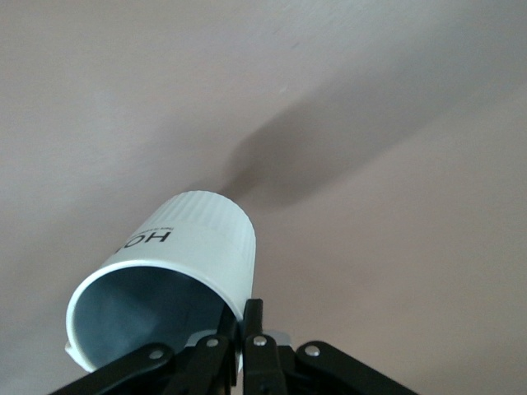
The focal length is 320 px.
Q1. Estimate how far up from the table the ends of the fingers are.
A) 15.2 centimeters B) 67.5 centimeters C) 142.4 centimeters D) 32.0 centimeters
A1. A) 15.2 centimeters

